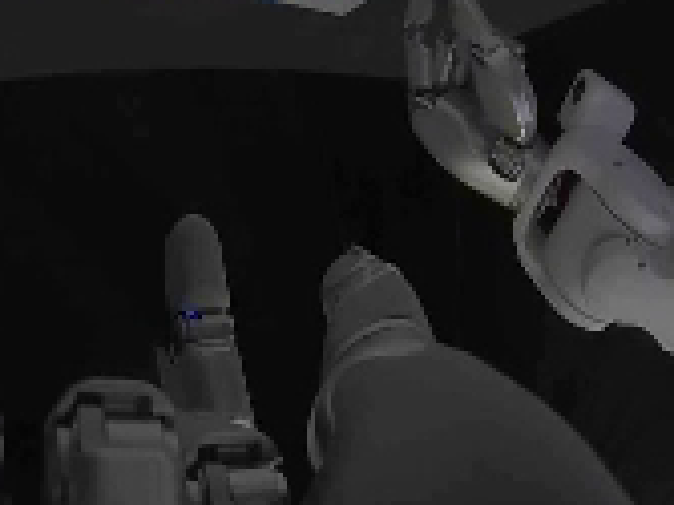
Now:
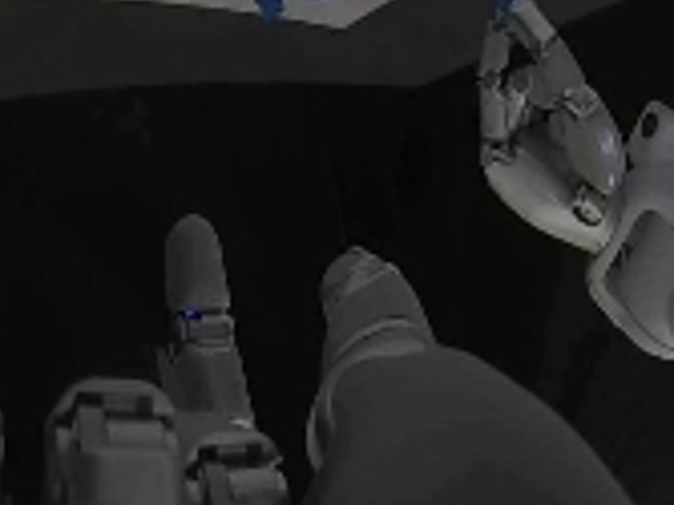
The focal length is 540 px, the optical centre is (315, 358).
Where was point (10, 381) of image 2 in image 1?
[7, 379]
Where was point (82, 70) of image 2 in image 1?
[78, 52]
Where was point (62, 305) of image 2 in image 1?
[57, 293]
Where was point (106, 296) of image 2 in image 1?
[101, 285]
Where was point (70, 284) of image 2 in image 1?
[65, 272]
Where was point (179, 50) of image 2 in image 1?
[177, 33]
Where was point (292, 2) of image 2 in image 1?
out of view
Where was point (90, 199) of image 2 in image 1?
[86, 187]
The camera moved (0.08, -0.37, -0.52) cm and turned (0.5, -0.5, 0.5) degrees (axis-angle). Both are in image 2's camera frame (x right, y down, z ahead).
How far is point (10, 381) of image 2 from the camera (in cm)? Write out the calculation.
In image 1: (7, 379)
Lens distortion: too large to triangulate
Estimated depth ≈ 72.5 cm
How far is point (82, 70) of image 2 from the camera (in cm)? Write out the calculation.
In image 1: (78, 52)
Lens distortion: too large to triangulate
Estimated depth ≈ 35.2 cm
